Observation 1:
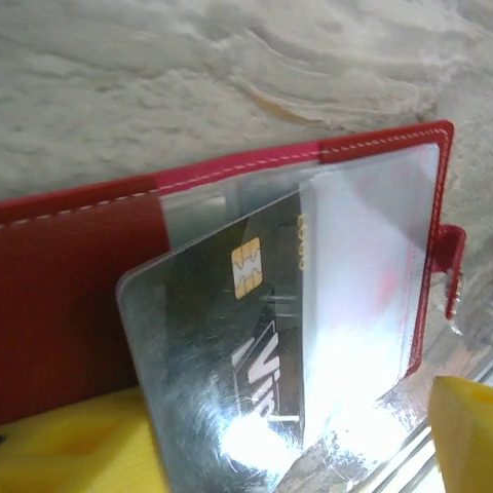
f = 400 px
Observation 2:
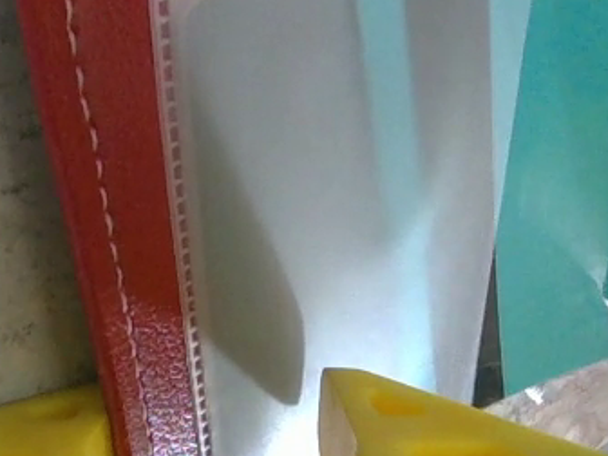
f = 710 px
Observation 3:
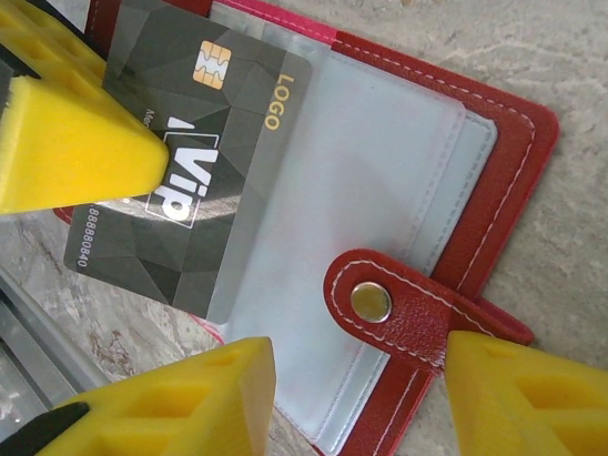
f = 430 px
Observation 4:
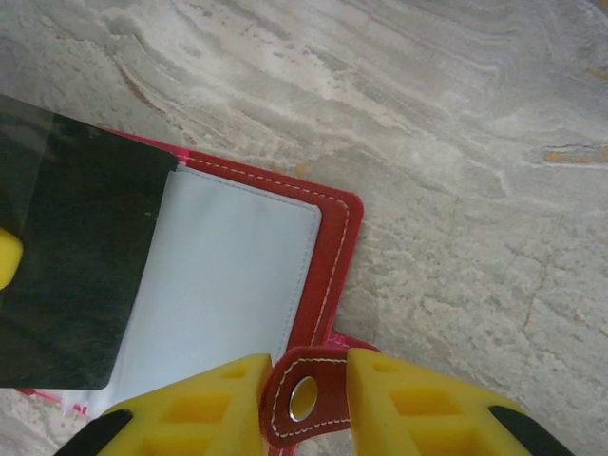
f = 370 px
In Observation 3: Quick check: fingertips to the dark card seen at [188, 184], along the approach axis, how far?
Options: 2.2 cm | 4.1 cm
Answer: 4.1 cm
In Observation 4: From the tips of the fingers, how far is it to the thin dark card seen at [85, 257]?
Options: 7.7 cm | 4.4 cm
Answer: 7.7 cm
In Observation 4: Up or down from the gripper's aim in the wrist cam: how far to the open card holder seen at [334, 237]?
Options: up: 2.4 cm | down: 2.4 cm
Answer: up: 2.4 cm
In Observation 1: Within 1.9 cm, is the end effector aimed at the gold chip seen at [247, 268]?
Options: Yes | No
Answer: No
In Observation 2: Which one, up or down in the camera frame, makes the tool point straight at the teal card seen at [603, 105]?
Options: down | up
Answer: up
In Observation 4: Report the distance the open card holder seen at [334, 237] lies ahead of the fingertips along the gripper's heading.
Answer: 2.6 cm.
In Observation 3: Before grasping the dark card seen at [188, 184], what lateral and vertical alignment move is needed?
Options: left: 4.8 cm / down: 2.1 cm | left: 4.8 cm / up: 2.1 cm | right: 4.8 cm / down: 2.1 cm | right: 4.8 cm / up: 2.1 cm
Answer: left: 4.8 cm / up: 2.1 cm
